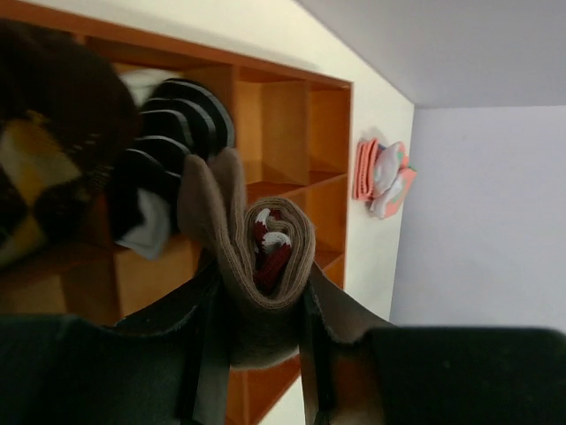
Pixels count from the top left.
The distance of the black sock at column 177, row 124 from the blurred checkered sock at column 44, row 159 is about 5.9 cm.
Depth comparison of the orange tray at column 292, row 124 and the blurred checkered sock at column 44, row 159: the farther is the orange tray.
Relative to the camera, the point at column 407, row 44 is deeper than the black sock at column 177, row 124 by 23.8 cm.
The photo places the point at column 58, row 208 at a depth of 12.6 cm.
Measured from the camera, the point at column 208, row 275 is 10.8 cm away.
